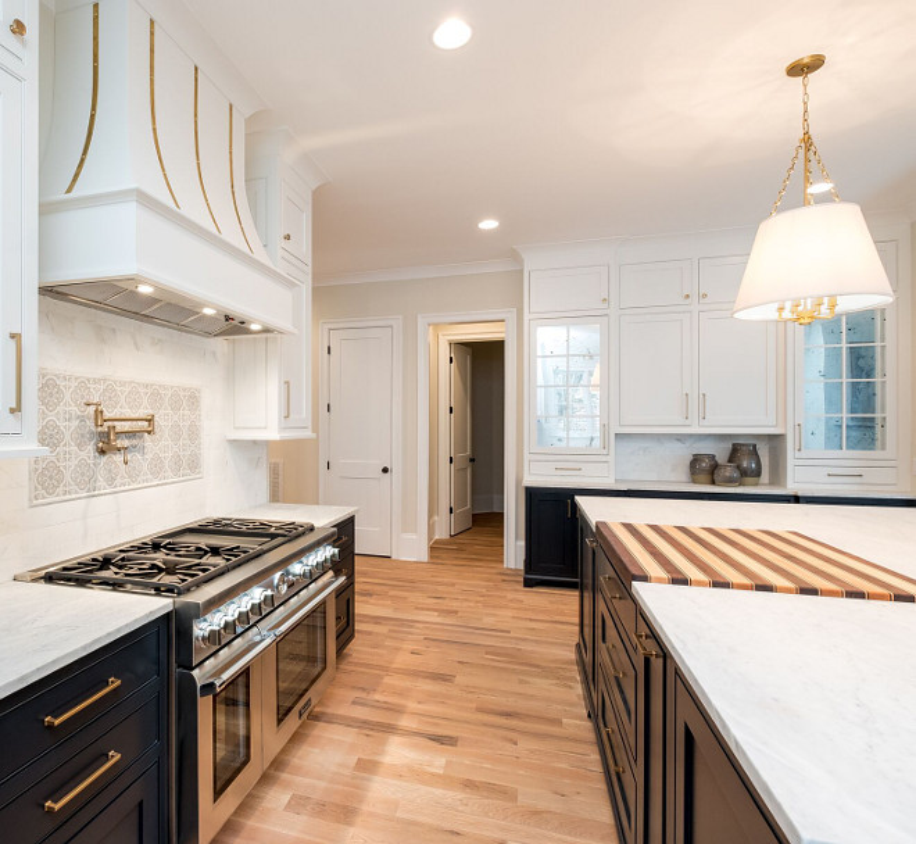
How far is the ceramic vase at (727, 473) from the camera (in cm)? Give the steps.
Opposite edges: (713, 476), (741, 476)
True size ≈ 21.2 cm
Size in pixels = 741 - 713 = 28 px
Focal length ≈ 470 px
Distance from the camera = focal length · true size / size in pixels = 470 · 21.2 / 28 = 355.9 cm
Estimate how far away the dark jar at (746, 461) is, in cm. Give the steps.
Opposite edges: (745, 442), (745, 485)
True size ≈ 32.9 cm
Size in pixels = 485 - 442 = 43 px
Distance from the camera = focal length · true size / size in pixels = 470 · 32.9 / 43 = 359.6 cm
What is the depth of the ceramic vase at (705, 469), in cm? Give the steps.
Opposite edges: (703, 453), (703, 484)
True size ≈ 24.6 cm
Size in pixels = 484 - 453 = 31 px
Distance from the camera = focal length · true size / size in pixels = 470 · 24.6 / 31 = 373.0 cm
